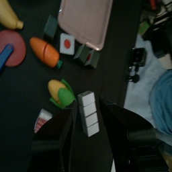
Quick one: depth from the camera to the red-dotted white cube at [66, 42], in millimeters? Its depth is about 265 mm.
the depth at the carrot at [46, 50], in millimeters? 232 mm or so.
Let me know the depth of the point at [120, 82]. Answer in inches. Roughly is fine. Estimated at 15 in.
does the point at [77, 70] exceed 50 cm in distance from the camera no
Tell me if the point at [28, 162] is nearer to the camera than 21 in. yes
